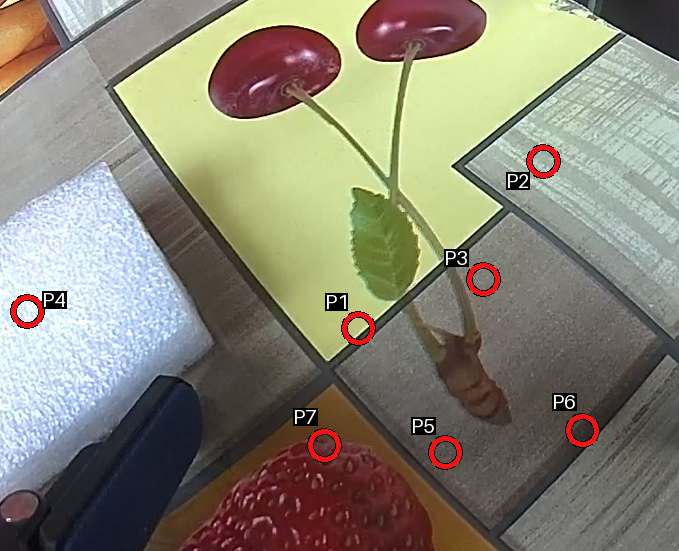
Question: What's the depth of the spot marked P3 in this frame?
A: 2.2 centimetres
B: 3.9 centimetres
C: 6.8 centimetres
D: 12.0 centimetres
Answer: D

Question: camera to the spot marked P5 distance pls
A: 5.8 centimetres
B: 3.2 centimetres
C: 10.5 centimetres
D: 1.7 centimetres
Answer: C

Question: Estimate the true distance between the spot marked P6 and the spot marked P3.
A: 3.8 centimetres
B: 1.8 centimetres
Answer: A

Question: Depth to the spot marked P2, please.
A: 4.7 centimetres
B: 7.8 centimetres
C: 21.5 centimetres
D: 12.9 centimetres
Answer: D

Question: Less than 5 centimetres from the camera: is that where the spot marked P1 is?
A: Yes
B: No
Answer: B

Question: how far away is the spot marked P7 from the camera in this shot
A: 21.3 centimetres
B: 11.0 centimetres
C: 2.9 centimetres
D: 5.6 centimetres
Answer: B

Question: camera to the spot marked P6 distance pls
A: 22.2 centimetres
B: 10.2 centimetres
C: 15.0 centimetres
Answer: B

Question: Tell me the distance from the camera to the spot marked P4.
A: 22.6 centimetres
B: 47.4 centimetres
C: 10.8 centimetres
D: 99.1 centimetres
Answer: C

